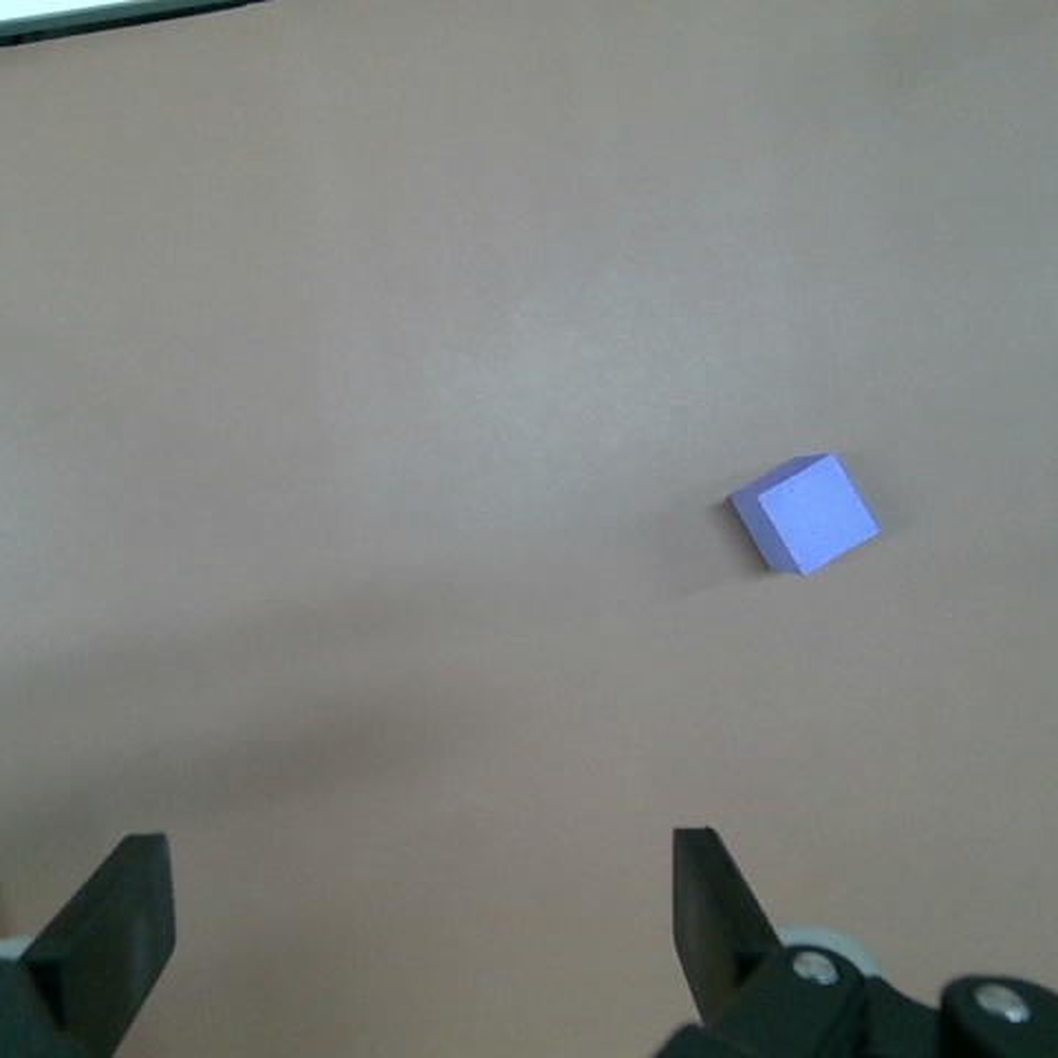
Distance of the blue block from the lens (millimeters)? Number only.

549

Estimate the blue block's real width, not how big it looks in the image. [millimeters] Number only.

71

